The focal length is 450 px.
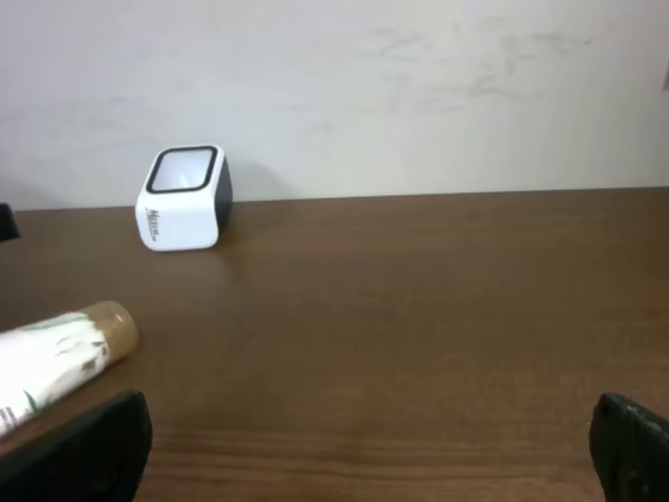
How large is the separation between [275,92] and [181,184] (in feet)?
0.54

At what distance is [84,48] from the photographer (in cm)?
57.6

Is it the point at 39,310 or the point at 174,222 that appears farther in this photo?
the point at 174,222

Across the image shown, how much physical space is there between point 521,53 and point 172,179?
439 millimetres

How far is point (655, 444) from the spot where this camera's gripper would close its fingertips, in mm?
52

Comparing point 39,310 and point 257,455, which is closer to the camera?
point 257,455

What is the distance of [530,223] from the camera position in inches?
20.23

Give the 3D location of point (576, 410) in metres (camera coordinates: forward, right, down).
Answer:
(0.285, 0.159, 0.105)

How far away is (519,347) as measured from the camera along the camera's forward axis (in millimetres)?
341

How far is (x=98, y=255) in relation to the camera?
54.7 cm

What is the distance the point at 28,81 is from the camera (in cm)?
60.5

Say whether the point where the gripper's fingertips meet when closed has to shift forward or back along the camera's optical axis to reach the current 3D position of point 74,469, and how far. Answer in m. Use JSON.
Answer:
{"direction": "back", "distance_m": 0.019}

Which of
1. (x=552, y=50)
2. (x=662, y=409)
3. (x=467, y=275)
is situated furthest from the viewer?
(x=552, y=50)

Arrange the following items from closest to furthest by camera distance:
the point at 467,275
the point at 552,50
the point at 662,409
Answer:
the point at 662,409, the point at 467,275, the point at 552,50

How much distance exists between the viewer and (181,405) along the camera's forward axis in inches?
13.03

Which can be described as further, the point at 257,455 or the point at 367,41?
the point at 367,41

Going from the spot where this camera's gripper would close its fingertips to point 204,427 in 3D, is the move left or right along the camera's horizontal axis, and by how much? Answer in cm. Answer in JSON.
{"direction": "left", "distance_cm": 9.4}

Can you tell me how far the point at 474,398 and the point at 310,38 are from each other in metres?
0.44

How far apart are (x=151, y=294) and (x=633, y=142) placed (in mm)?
604

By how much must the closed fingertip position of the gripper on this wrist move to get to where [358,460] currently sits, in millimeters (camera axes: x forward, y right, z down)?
(179, 8, 93)

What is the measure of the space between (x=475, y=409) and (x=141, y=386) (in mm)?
246

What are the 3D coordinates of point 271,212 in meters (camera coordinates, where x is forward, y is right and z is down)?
(0.610, -0.083, -0.051)

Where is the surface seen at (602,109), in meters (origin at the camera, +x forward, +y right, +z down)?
(0.540, 0.337, -0.178)

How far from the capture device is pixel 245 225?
1.911ft

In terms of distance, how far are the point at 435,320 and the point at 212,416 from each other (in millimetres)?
190

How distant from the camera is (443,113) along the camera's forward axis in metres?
0.56

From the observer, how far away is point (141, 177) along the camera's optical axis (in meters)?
0.65
